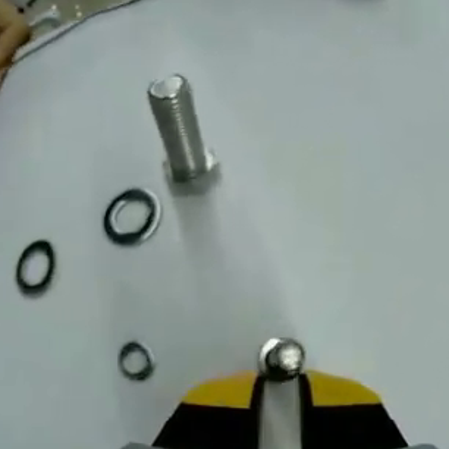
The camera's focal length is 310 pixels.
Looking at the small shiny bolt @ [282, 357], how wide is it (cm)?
about 2.0 cm

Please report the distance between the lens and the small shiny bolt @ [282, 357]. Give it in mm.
about 131 mm

